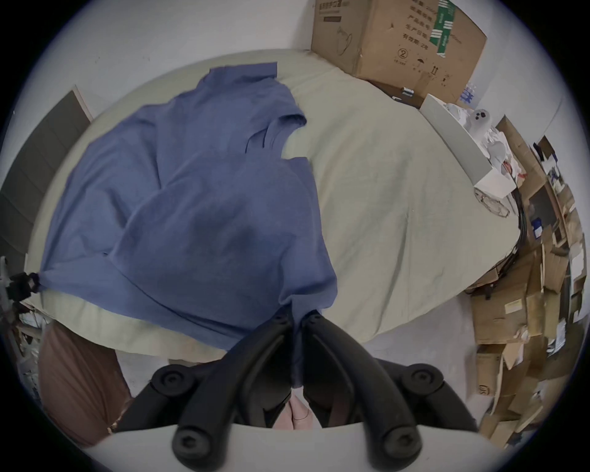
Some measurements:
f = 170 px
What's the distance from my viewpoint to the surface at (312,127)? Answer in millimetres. 221 millimetres
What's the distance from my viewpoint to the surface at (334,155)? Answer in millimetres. 199 millimetres
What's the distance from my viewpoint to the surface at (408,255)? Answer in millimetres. 156 millimetres
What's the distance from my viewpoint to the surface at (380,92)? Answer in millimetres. 331 millimetres
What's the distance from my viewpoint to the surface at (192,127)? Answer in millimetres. 199 millimetres
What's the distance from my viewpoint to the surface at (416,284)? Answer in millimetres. 144 millimetres
